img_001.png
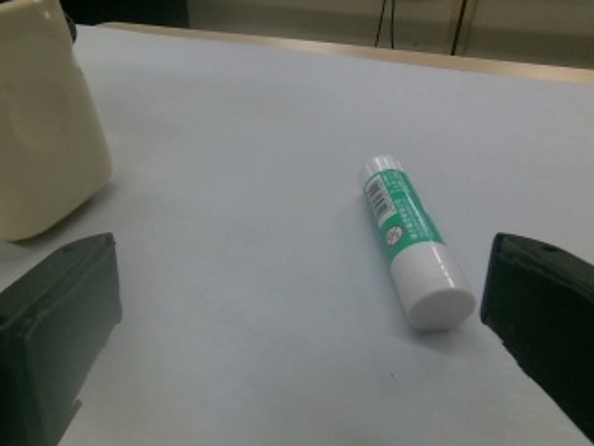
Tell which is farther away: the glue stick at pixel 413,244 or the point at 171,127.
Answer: Farther: the point at 171,127
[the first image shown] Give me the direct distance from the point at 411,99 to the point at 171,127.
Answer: ~0.193 meters
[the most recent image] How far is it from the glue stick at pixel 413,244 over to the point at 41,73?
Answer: 0.181 meters
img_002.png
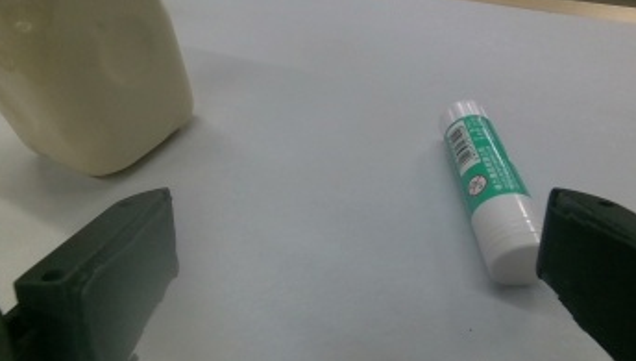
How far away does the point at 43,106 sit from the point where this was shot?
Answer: The camera is 0.179 meters from the point at 43,106.
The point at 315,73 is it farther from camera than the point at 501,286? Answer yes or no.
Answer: yes
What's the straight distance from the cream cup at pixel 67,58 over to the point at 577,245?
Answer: Around 0.193 meters, point to point.
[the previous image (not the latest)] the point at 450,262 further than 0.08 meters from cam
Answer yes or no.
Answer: yes
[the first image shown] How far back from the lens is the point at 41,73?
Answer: That's 0.174 meters.
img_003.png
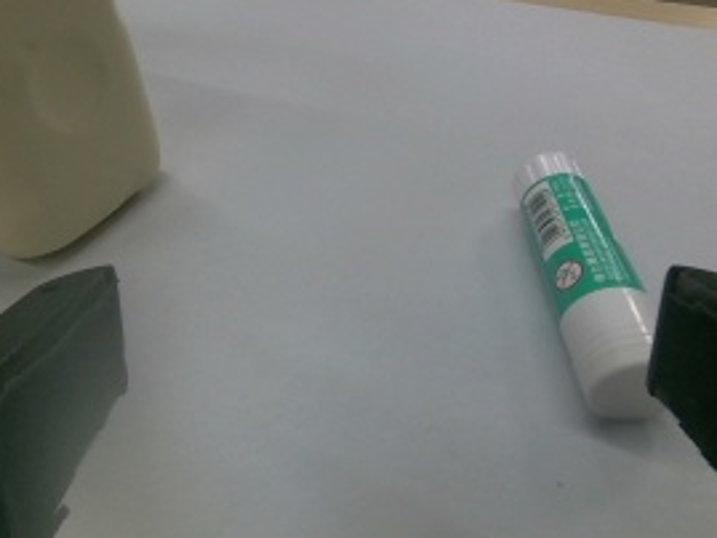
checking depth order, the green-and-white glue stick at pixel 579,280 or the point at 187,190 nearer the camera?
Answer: the green-and-white glue stick at pixel 579,280
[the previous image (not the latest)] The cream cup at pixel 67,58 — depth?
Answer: Its depth is about 0.169 meters.
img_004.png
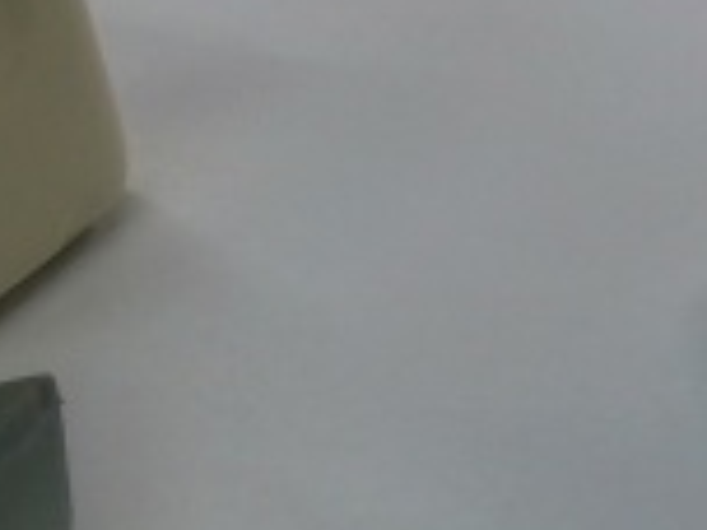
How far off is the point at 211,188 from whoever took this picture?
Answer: 0.264 meters.
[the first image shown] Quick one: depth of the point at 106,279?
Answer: Estimated at 0.084 meters.
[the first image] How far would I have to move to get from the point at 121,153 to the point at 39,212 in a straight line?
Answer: 0.094 meters or so.
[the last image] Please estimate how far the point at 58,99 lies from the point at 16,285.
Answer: It's about 0.046 meters.
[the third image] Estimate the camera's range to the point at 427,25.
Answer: It's roughly 0.365 meters from the lens.
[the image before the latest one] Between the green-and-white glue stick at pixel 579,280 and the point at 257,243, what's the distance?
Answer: They're about 0.114 meters apart.
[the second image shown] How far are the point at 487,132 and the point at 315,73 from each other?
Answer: Close to 0.142 meters.
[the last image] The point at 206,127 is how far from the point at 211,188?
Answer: Estimated: 0.032 meters.
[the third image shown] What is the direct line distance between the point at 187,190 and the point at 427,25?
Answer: Roughly 0.207 meters.
